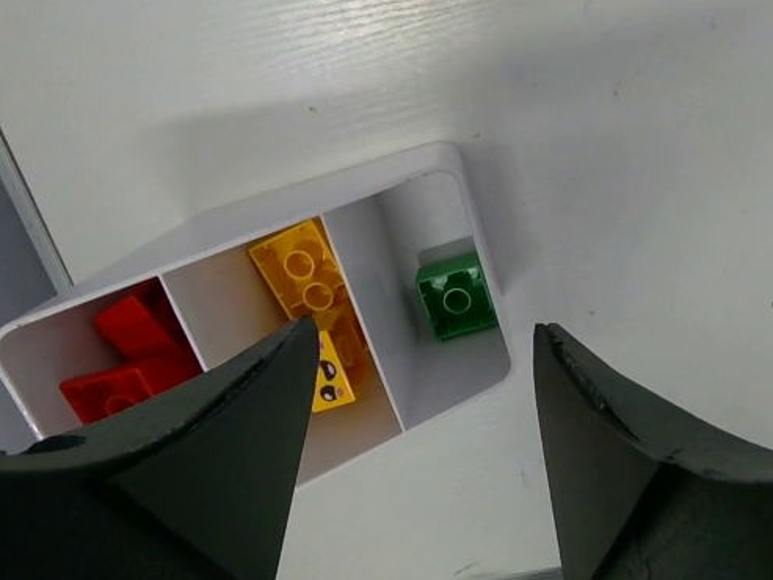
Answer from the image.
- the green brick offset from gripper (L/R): 0.007 metres to the right.
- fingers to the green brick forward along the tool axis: 0.094 metres.
